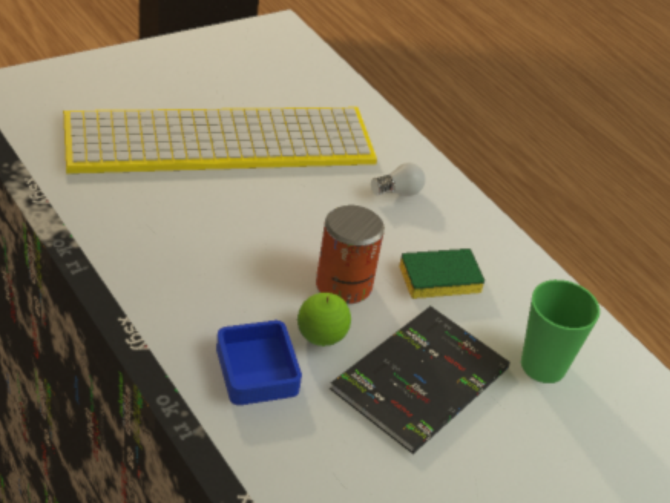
Next, the distance between the keyboard near (213, 138) and the cup near (552, 341). Round it.
=> 59 cm.
What's the spatial distance between the can near (350, 253) and the spot at (423, 439)? Round it.
=> 24 cm.
How far away from the viewer does the bulb near (400, 181) sit? Round it.
=> 153 cm.
How much farther into the scene does the spot at (132, 138) lie than the cup near (552, 341)? Round it.
=> 29 cm.
I want to know how far the keyboard near (213, 138) is from the camera. Round it.
=> 158 cm.
does the spot at (377, 83) sit closer to the lens than the spot at (367, 247) does
Write 1 for yes and 0 for no.
=> 0
